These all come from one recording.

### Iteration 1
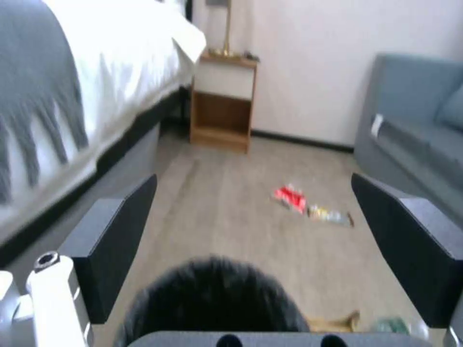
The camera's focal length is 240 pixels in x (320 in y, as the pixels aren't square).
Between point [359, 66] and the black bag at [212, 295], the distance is 1.74 m.
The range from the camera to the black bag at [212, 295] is 0.40 m.
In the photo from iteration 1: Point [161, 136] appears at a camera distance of 1.64 m.

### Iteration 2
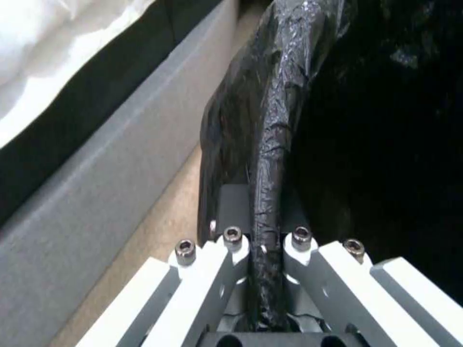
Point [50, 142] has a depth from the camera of 0.31 m.
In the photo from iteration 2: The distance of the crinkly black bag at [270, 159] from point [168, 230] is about 0.42 m.

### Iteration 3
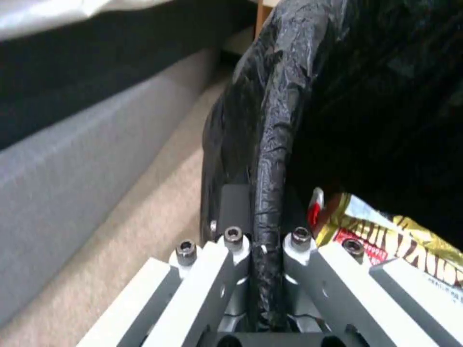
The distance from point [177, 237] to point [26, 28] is 0.34 m.
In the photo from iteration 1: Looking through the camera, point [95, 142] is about 0.56 m away.
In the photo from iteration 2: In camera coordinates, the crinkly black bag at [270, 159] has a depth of 0.10 m.
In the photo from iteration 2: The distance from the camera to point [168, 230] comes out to 0.48 m.
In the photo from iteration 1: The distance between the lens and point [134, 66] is 0.73 m.
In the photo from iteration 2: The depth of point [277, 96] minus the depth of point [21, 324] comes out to -0.22 m.
